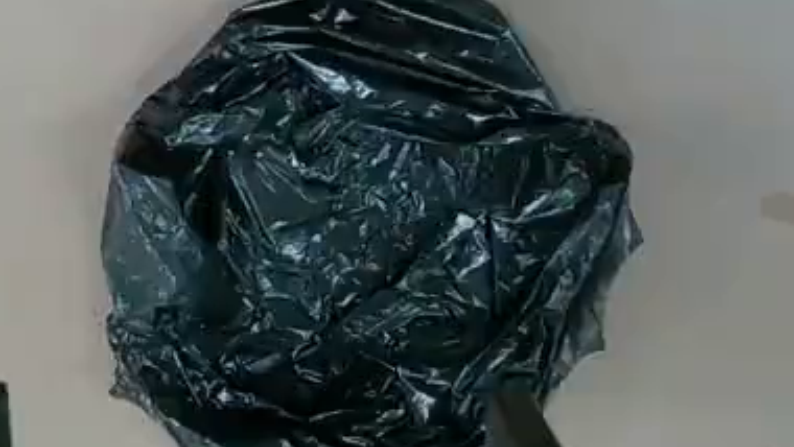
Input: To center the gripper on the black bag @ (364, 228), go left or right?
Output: Right.
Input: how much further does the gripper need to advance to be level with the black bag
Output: Around 377 millimetres.
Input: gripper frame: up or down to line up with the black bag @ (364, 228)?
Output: Down.
